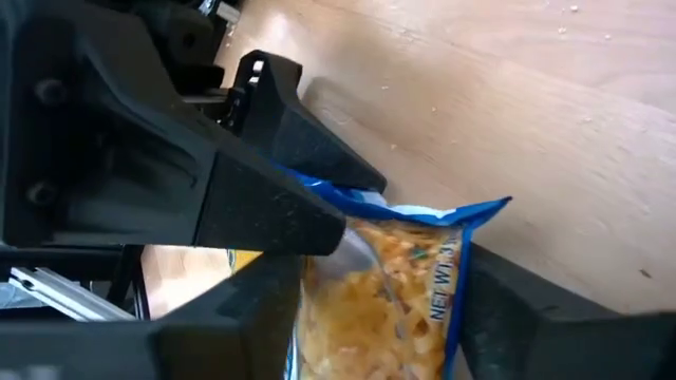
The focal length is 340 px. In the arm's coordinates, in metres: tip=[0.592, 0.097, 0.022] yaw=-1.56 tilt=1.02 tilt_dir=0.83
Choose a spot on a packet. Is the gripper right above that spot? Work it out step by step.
Packet: at (391, 285)
Spot straight below the gripper: (369, 248)
Gap right in the image ≈ 0.014 m
Gap up in the image ≈ -0.012 m
Image right, in the arm's axes = (cos(yaw), sin(yaw)) = (cos(-1.56), sin(-1.56)) = (0.011, -1.000)
Image up, in the arm's axes = (-sin(yaw), cos(yaw)) = (1.000, 0.011)
Move = gap right × image right + gap up × image up = 0.014 × (0.011, -1.000) + (-0.012) × (1.000, 0.011) = (-0.012, -0.014) m
Target = tip + move = (0.592, 0.097) + (-0.012, -0.014) = (0.580, 0.083) m
Distance to move = √((-0.012)² + (-0.014)²) = 0.018 m
Lined up (within 0.02 m)? 0.018 < 0.02, so yes
